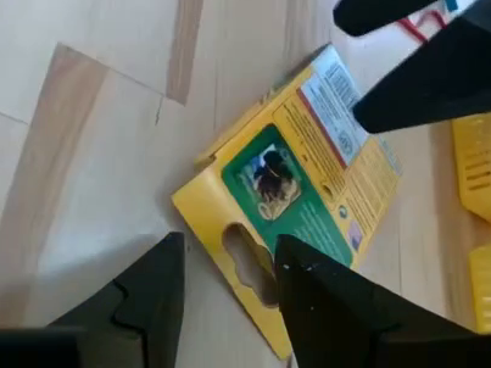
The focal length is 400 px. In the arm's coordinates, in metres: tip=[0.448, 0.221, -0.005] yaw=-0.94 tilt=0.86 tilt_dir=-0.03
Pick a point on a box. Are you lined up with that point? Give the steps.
Box: pixel (297, 178)
Where the gripper would land if lowered vertically: (231, 249)
Offset right in the image ~ 0.024 m
Offset up in the image ~ 0.023 m
Image right, in the arm's axes = (cos(yaw), sin(yaw)) = (cos(-0.94), sin(-0.94)) = (0.590, -0.808)
Image up, in the arm's axes = (-sin(yaw), cos(yaw)) = (0.808, 0.590)
Move = offset right * image right + offset up * image up = 0.024 * (0.590, -0.808) + 0.023 * (0.808, 0.590) = (0.033, -0.006) m
Target = tip + move = (0.448, 0.221) + (0.033, -0.006) = (0.481, 0.215) m
Distance to move = sqrt(0.033**2 + (-0.006)**2) = 0.034 m
Lined up (within 0.02 m)? 0.034 >= 0.02, so no
